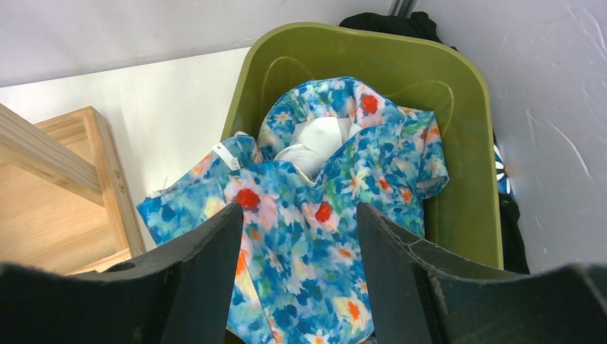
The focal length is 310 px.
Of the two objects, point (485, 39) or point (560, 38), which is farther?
point (485, 39)

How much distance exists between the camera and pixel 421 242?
0.310 feet

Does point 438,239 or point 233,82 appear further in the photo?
point 233,82

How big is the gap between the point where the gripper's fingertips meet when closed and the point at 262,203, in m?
0.116

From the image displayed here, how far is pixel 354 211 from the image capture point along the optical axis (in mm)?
339

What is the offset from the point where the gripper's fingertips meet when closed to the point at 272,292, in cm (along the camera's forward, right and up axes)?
(8.4, -2.1, -7.3)

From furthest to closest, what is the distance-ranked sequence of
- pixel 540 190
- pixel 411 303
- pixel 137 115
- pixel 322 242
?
pixel 137 115 > pixel 540 190 > pixel 322 242 > pixel 411 303

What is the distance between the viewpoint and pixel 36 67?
48.8cm

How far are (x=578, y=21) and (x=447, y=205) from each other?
0.747ft

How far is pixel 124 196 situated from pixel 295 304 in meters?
0.304

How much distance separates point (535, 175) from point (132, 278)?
46.8 cm

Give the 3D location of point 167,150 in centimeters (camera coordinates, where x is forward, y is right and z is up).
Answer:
(48.1, -21.0, 3.5)

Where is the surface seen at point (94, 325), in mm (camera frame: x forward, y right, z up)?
(49, -33, -24)

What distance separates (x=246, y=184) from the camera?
26.0 centimetres

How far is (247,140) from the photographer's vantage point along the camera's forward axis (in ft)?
1.026

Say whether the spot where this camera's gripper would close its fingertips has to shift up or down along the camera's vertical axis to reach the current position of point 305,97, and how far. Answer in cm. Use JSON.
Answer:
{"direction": "up", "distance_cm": 9.9}

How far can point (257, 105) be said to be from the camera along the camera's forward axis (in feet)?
1.282

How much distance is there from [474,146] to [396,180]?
0.101 m

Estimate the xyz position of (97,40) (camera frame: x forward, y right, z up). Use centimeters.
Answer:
(47.4, -31.6, 20.5)

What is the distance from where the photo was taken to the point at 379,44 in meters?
0.384

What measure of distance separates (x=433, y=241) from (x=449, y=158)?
0.109 m

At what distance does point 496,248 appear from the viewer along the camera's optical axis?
0.947 ft

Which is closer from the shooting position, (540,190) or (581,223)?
(581,223)

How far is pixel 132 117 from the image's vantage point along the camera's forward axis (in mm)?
496

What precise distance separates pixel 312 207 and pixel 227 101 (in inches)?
11.75

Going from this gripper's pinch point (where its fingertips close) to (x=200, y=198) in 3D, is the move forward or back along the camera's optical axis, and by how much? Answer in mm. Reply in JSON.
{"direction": "forward", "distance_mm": 105}

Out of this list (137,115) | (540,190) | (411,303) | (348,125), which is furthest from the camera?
(137,115)
